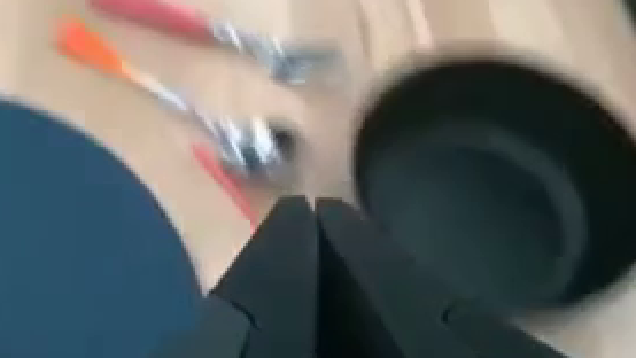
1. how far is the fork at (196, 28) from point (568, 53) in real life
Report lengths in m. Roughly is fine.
0.27m or so.
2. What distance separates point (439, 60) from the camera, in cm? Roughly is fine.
Looks like 48cm.
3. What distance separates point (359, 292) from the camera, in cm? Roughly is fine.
I'd say 8cm.
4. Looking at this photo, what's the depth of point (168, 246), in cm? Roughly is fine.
It's roughly 43cm from the lens.
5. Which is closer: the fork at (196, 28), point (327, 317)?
Looks like point (327, 317).
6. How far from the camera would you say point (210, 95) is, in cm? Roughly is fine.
That's 50cm.
